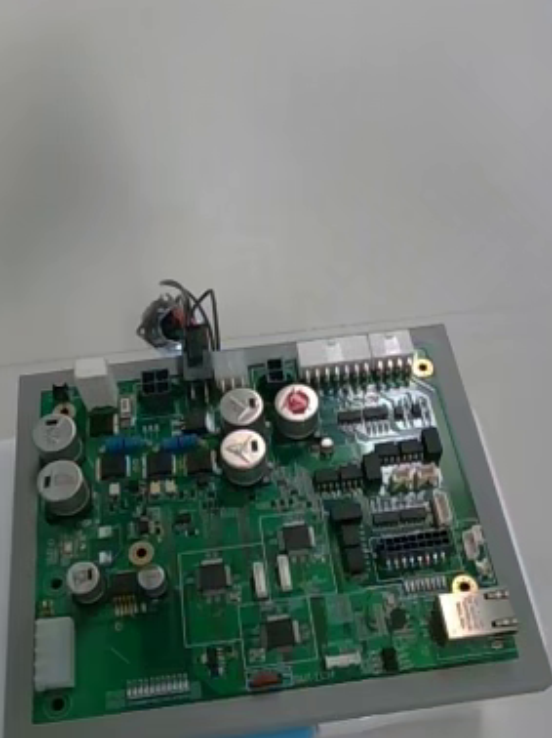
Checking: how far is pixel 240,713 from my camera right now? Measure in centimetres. 25.4
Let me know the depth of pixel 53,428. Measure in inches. 11.9
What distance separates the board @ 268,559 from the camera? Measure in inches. 11.2
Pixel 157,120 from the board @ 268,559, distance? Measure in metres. 0.502
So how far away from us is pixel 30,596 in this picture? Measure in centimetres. 27.7
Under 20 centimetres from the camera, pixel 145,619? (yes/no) No.
